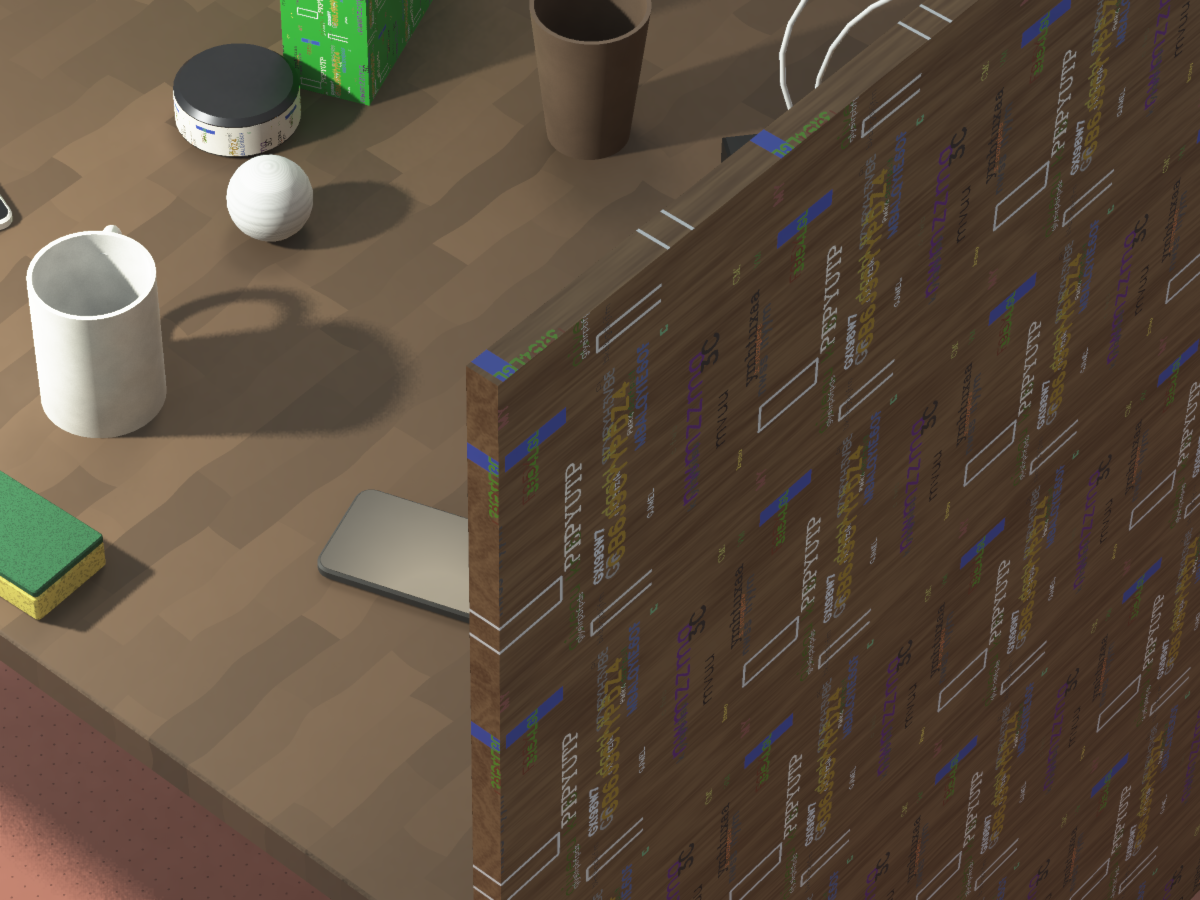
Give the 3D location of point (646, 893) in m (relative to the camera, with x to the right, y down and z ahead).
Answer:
(0.027, 0.254, 2.310)

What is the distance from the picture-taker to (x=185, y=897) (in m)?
3.15

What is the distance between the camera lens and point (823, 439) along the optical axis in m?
2.19

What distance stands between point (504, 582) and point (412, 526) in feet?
1.64

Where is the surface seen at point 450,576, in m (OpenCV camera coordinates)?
(-0.091, 0.077, 2.446)

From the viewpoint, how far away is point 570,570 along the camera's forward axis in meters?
2.03

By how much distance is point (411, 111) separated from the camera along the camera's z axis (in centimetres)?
275.0

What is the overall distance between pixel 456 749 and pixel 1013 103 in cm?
51.2

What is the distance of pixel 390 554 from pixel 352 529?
3.1 centimetres

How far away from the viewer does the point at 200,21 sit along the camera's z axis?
9.228ft

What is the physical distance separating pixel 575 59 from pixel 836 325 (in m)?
0.56

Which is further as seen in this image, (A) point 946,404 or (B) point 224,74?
(B) point 224,74

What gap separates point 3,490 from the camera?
2.46 meters

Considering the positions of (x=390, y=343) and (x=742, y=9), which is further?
(x=742, y=9)

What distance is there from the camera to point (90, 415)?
2518 millimetres

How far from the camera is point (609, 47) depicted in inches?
103.73
